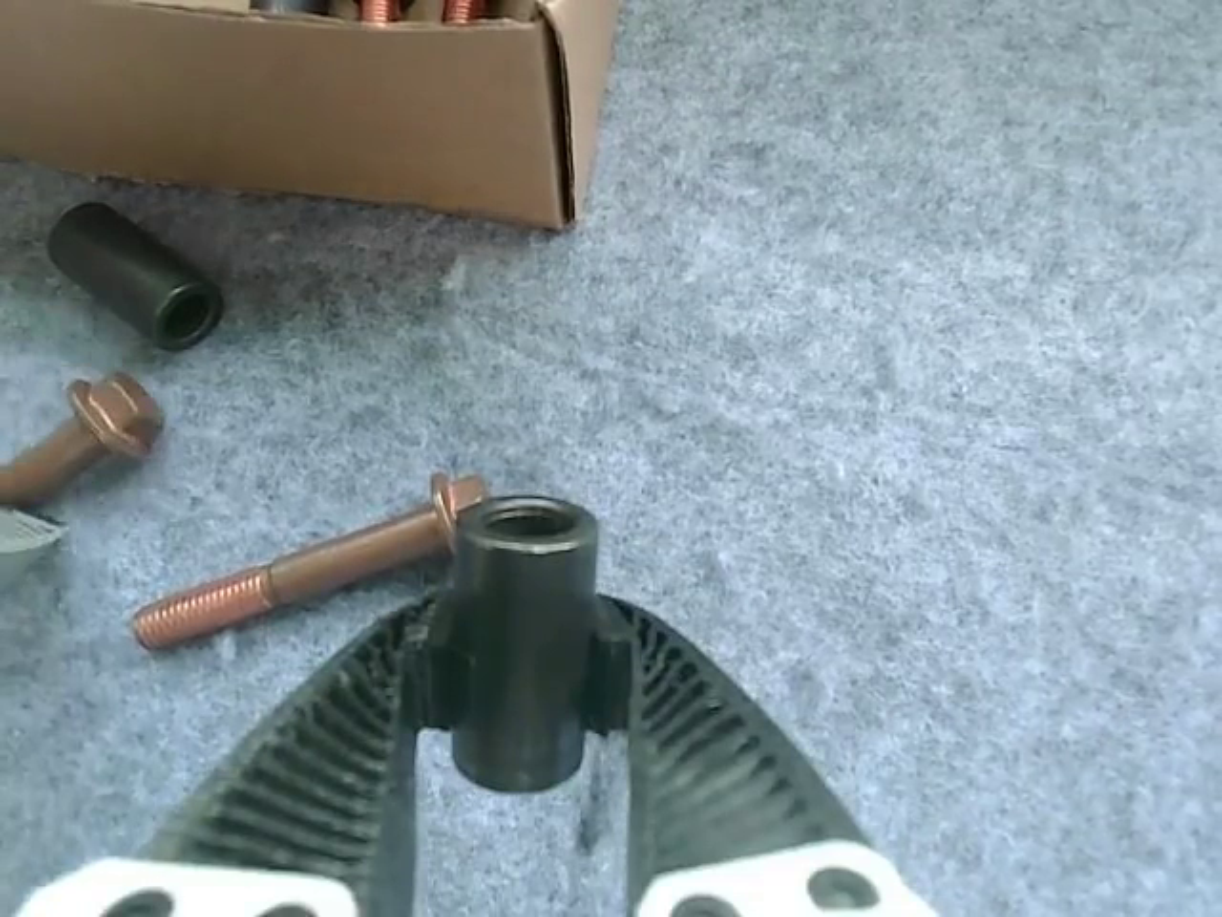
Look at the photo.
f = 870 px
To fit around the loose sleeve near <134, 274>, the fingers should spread 2 cm.
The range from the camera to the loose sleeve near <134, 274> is 18 cm.
